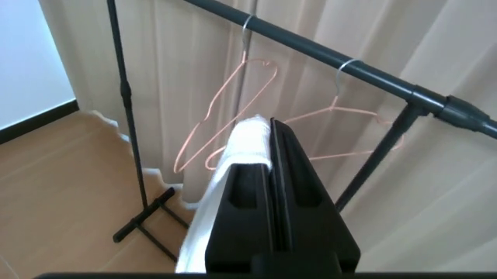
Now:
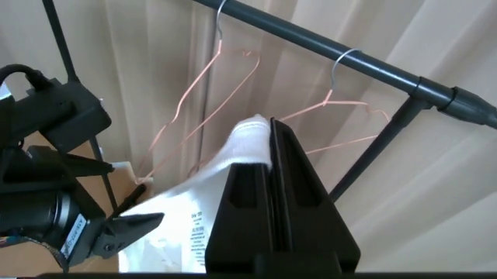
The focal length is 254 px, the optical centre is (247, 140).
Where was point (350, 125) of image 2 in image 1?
[370, 140]
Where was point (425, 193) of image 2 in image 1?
[450, 217]
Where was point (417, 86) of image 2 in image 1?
[412, 93]
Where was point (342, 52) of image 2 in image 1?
[345, 61]
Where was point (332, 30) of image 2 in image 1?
[353, 48]
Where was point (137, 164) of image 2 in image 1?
[169, 168]
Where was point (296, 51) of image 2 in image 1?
[318, 66]
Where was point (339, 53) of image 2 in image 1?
[342, 63]
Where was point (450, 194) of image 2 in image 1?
[478, 220]
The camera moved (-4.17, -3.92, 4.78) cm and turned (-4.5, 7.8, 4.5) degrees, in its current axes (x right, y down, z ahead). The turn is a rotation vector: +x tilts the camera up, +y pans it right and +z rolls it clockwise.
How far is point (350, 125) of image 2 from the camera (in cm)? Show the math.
Match in image 1: (370, 140)
Lens distortion: small
Corrected for the turn = (370, 140) rotated by (4.5, -7.8, -4.5) degrees = (329, 113)
Shift in x = 329 - 350 = -21 px
Pixels from centre = 329 - 247 = 82 px
Depth = (focal length * move right - pixels from centre * move ahead) / shift = (254 * (-4.17) - 82 * 4.78) / (-21) = (-1059.18 - 391.96) / (-21) = -1451.14 / (-21) = 69.1 cm
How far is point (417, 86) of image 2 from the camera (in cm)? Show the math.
Match in image 1: (412, 93)
Lens distortion: small
Corrected for the turn = (412, 93) rotated by (4.5, -7.8, -4.5) degrees = (365, 65)
Shift in x = 365 - 417 = -52 px
Pixels from centre = 365 - 247 = 118 px
Depth = (focal length * move right - pixels from centre * move ahead) / shift = (254 * (-4.17) - 118 * 4.78) / (-52) = (-1059.18 - 564.04) / (-52) = -1623.22 / (-52) = 31.2 cm
